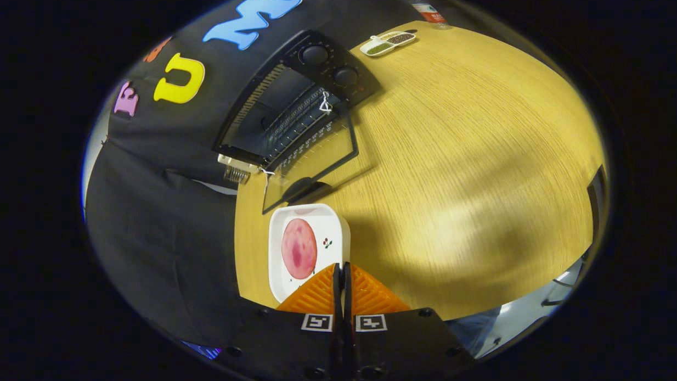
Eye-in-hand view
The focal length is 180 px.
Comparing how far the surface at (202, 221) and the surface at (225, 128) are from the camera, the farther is the surface at (202, 221).
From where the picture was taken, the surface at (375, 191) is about 233 millimeters away.
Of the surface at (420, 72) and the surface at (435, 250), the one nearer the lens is the surface at (435, 250).
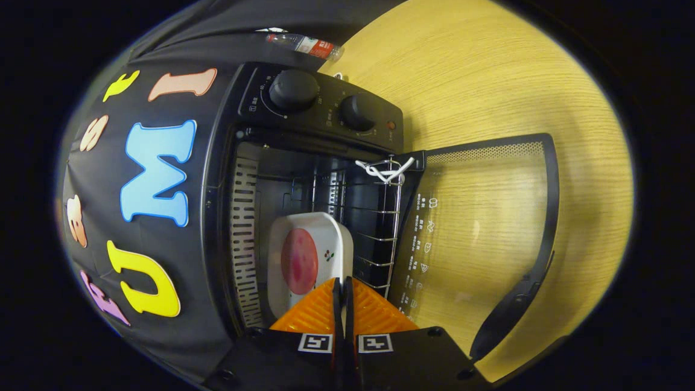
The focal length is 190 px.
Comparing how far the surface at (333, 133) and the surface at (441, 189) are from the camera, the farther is the surface at (441, 189).
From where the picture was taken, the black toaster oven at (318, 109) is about 141 millimeters away.
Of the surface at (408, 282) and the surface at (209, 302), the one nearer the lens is the surface at (408, 282).
